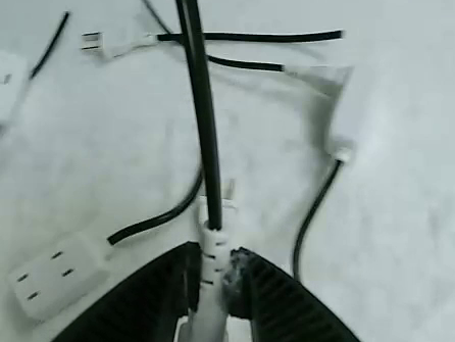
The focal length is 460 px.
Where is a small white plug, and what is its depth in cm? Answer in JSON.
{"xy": [109, 45], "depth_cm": 33.4}
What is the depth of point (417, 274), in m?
0.244
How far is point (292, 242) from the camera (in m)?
0.259
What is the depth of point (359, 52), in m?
0.305
